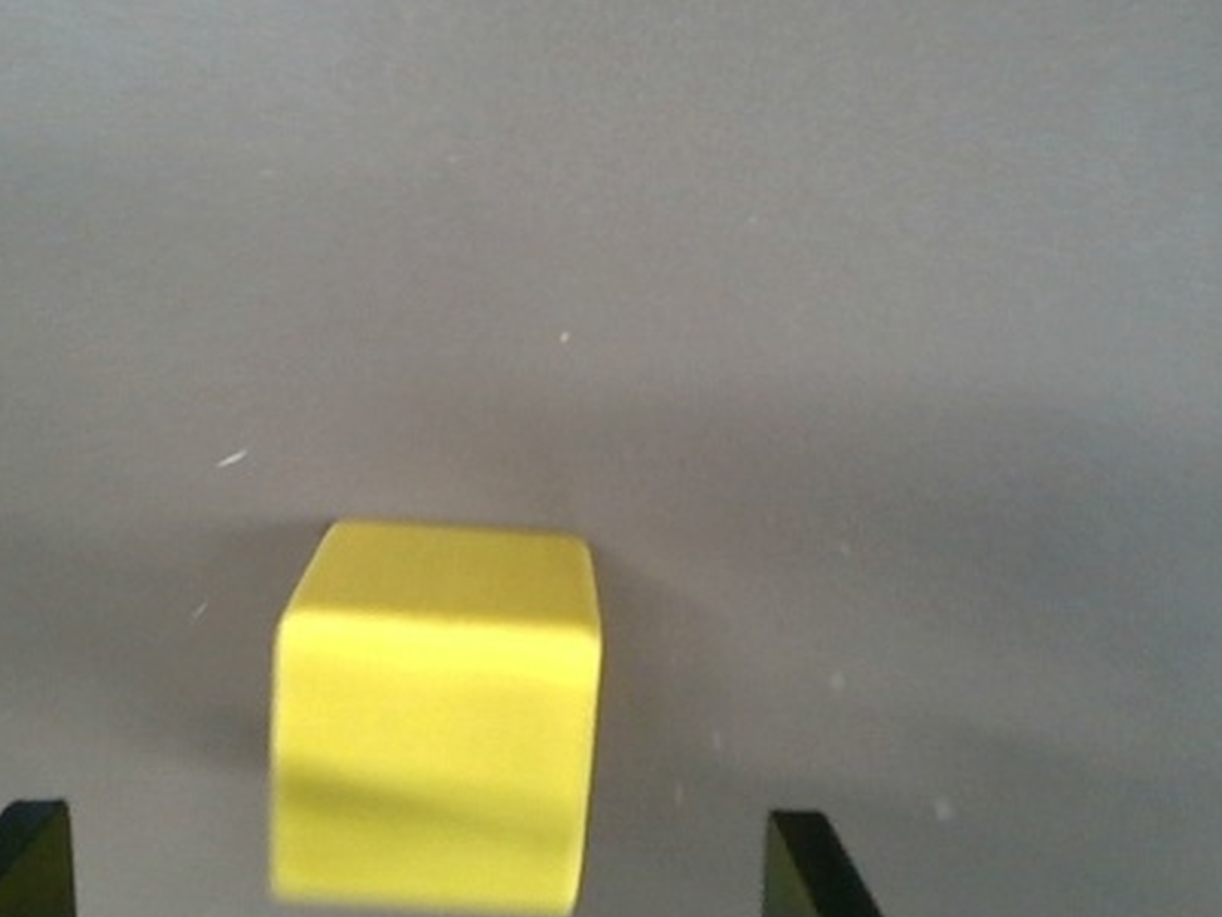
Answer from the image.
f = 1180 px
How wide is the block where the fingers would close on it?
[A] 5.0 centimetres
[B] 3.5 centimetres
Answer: [A]
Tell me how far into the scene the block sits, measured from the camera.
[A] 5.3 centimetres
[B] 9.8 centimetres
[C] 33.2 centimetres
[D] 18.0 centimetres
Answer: [D]
